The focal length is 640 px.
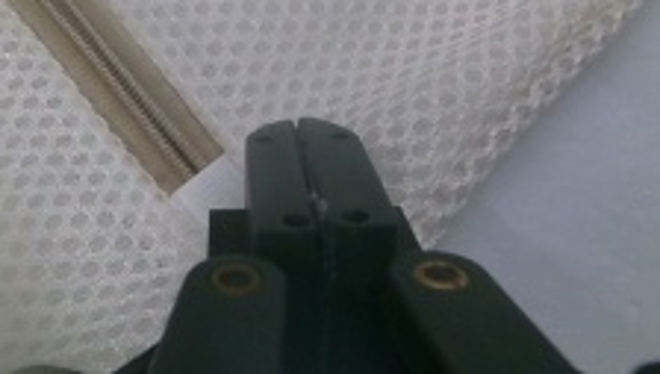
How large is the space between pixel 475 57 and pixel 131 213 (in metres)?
0.06

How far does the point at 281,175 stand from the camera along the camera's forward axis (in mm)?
83

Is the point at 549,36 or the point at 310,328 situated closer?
the point at 310,328

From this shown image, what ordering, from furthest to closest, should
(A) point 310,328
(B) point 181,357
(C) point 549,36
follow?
1. (C) point 549,36
2. (A) point 310,328
3. (B) point 181,357

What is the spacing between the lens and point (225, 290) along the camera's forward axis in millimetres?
65

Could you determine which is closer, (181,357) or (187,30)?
(181,357)

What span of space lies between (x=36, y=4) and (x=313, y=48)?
5.1 centimetres

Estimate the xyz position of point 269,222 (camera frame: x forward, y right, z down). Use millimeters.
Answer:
(74, -7, 4)

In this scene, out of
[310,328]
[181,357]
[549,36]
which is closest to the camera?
[181,357]

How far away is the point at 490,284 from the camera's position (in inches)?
2.66

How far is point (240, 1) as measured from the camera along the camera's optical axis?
0.344 ft

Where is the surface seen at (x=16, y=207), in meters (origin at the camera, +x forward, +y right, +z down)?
(0.089, -0.046, 0.003)

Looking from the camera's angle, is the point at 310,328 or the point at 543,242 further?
the point at 543,242

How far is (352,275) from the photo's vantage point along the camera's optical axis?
0.244ft

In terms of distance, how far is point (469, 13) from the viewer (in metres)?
0.11

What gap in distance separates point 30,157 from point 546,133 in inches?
3.43

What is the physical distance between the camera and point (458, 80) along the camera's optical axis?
3.91 inches

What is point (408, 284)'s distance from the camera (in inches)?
2.63

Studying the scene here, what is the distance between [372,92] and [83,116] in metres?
0.04

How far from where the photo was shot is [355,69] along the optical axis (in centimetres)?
10.3

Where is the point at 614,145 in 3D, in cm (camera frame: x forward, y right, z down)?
(12.6, 5.2, -0.8)

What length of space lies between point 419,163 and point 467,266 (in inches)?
1.05

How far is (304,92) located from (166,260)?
3.4 cm
